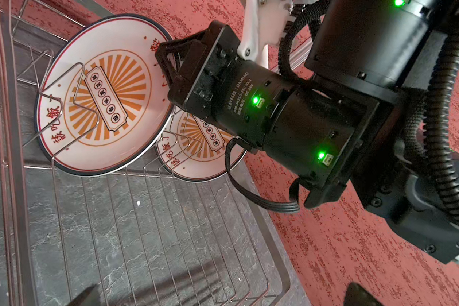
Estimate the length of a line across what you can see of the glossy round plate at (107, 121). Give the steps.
Actual size ≈ 16.8 cm
Edges: (101, 19), (104, 173)
Size in the image = sqrt((104 - 101)^2 + (173 - 19)^2) = 154 px
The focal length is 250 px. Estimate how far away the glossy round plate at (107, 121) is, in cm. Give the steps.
Depth = focal length * actual size / size in the image = 250 * 16.8 / 154 = 27.3 cm
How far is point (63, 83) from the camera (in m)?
0.285
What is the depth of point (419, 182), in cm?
13.9
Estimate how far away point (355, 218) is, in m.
0.665
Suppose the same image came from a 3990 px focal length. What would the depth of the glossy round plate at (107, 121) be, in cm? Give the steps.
Depth = focal length * actual size / size in the image = 3990 * 16.8 / 154 = 435.3 cm
